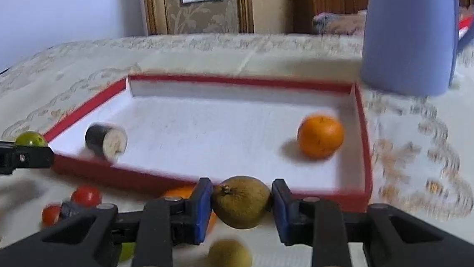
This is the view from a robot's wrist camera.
**Question:** Which would need a smaller patch of clear table to be put down, the small orange at <321, 133> or the blue kettle?
**Answer:** The small orange

**Question:** Which direction, right or left, should a viewer glance to move from the green tomato at <31, 137> over to the brownish fruit at <240, 201> in this picture?
**Answer:** Right

**Question:** Which wording, closer to or farther from, turns 'the brownish fruit at <240, 201> is ___ the lens than the blue kettle' into an incorrect statement?
**Answer:** Farther from

**Question:** Flicking between left and right images of a stereo camera here, which would appear to jump more: the brownish fruit at <240, 201> or the green tomato at <31, 137>?
**Answer:** The brownish fruit

**Question:** In the camera image, which way does the gripper travel when it goes straight from the brownish fruit at <240, 201> over to the blue kettle: right or left?
**Answer:** Right

**Question:** If you stuck a marker halfway between the blue kettle and the green tomato at <31, 137>, which side of the marker would the green tomato at <31, 137> be on, left or right?
**Answer:** Left

